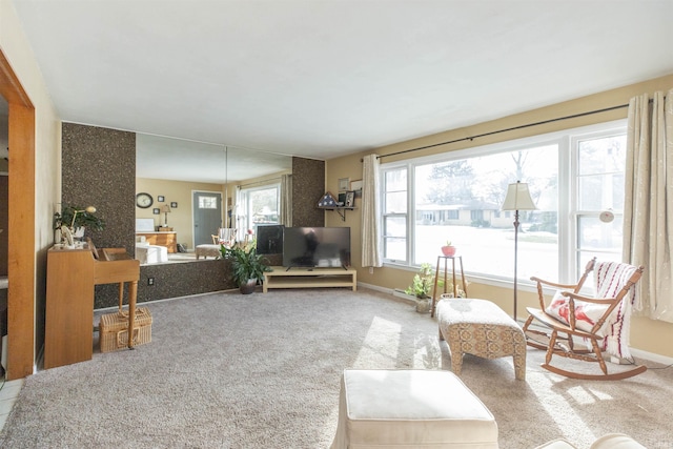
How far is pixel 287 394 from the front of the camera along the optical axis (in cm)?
209

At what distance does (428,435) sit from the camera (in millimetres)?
1162

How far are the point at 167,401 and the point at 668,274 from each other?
374 cm

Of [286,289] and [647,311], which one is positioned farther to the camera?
[286,289]

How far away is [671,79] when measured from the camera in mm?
2568

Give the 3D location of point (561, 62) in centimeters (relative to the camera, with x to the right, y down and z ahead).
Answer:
(167, -120, 239)

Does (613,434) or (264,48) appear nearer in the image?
(613,434)

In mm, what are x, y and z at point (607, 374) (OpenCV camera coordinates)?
(1955, 1086, 2324)

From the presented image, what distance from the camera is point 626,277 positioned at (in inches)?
93.2

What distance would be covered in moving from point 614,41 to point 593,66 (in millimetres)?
372

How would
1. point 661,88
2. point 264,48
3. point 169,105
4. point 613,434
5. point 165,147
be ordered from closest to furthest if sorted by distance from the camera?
point 613,434 < point 264,48 < point 661,88 < point 169,105 < point 165,147

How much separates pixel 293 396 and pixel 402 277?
3096 millimetres

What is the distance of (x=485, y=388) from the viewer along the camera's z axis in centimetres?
219

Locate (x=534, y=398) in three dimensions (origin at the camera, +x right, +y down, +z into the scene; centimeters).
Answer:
(128, 112, 207)

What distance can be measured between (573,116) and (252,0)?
3.07 meters

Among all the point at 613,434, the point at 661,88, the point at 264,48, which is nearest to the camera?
the point at 613,434

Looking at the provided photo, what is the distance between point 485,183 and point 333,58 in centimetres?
252

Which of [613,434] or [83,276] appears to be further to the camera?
[83,276]

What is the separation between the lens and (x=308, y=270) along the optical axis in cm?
526

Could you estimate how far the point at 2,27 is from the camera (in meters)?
1.63

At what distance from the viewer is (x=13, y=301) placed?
221 cm

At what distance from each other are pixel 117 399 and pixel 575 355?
3.23 m

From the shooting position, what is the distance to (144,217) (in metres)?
4.40
